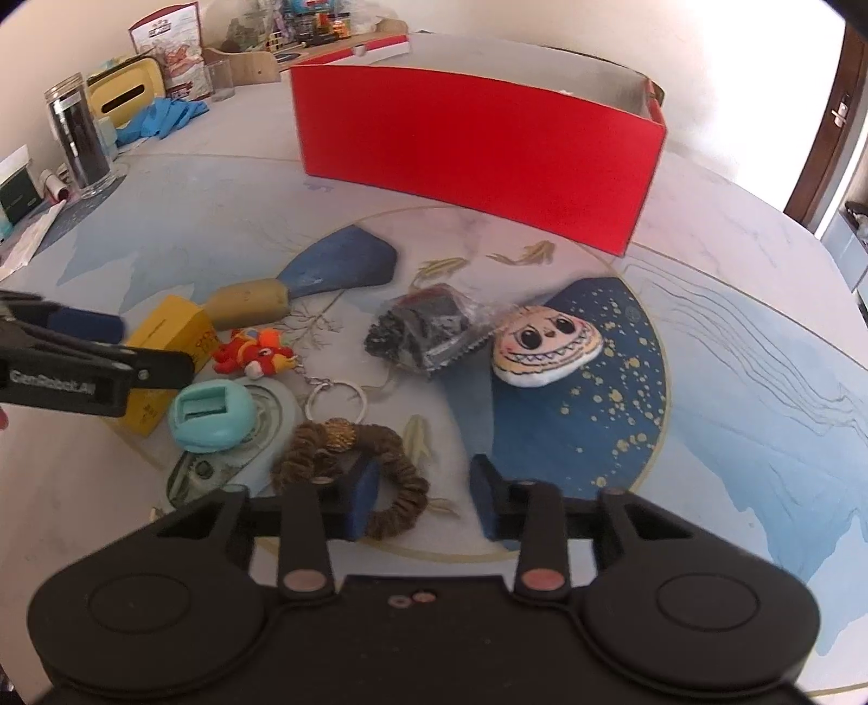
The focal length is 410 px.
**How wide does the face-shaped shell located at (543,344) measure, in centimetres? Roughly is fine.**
4 cm

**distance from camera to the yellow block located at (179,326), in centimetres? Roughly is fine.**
18 cm

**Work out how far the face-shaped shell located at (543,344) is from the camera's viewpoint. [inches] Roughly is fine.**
7 in

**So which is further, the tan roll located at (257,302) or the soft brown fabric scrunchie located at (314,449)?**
the tan roll

